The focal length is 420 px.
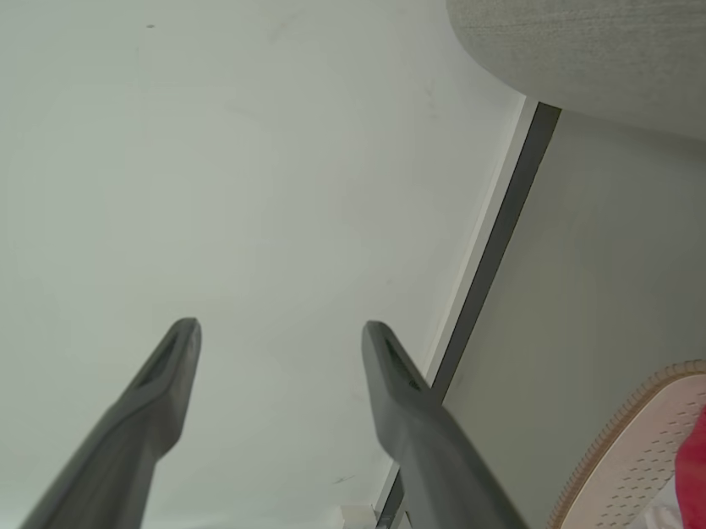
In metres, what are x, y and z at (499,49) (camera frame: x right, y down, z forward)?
(0.102, -0.152, 0.326)

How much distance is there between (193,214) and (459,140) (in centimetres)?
41.5

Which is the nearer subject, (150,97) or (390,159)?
(150,97)

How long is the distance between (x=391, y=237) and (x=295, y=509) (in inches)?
29.33

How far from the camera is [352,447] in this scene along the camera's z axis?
0.920 metres

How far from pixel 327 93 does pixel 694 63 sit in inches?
17.82

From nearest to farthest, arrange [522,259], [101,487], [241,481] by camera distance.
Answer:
[101,487] → [522,259] → [241,481]

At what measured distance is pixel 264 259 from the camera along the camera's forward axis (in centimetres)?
66.8

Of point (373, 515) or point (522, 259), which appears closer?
point (522, 259)

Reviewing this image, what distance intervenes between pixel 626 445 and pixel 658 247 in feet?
0.822

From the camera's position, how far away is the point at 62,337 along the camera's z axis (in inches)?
24.87

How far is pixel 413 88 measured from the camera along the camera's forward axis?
618mm

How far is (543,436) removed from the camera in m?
0.660

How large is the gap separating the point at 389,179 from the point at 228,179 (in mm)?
244

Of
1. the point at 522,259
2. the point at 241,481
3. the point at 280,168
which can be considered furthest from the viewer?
the point at 241,481

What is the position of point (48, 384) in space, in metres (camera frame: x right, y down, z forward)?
(-0.552, 0.215, 0.659)

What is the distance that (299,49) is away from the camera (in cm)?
55.7

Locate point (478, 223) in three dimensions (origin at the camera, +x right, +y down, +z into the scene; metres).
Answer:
(0.205, -0.066, 0.741)

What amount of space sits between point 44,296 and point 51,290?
0.054 ft

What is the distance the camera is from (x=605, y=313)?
588mm

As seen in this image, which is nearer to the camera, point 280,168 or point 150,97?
point 150,97

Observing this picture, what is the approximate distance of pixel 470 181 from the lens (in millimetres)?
704

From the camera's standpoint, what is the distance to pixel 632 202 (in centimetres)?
57.2
